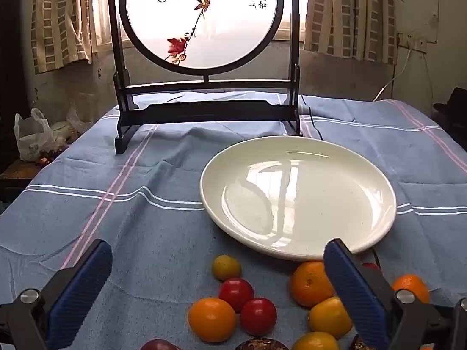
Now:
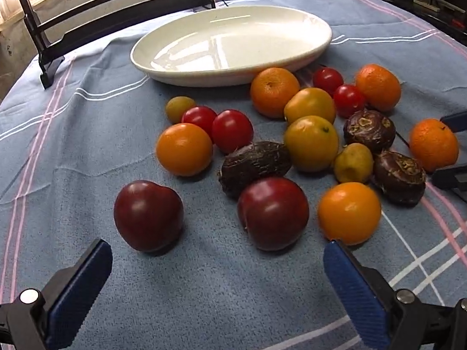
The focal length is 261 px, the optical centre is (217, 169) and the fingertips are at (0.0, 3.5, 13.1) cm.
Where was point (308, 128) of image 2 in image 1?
[315, 349]
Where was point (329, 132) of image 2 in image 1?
out of view
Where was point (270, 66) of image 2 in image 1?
[318, 260]
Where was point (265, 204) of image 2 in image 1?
out of view
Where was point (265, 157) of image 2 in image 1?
out of view
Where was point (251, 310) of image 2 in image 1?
out of view
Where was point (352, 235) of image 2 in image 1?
out of view
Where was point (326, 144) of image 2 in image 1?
out of view
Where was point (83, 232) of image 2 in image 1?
[108, 347]
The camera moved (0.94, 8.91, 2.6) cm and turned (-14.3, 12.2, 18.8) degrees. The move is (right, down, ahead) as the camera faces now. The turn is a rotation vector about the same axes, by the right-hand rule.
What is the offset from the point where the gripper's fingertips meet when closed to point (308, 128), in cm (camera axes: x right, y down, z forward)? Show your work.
Same point in image 1: (315, 349)
Lens distortion: too large to triangulate
Depth ≈ 15.0 cm
Right of the camera ≈ 5.6 cm
Down from the camera ≈ -2.5 cm
From the fingertips = (right, down, depth) − fingertips = (5.6, -2.5, 15.0) − (0.0, 3.5, 13.1) = (5.6, -6.0, 1.9) cm
Between the fingers? no
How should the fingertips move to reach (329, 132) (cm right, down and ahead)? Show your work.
Same point in image 1: out of view, so can't triangulate
Depth ≈ 14.8 cm
Right of the camera ≈ 6.9 cm
Down from the camera ≈ -2.3 cm
From the fingertips = (right, down, depth) − fingertips = (6.9, -2.3, 14.8) − (0.0, 3.5, 13.1) = (6.9, -5.8, 1.7) cm
Between the fingers? no
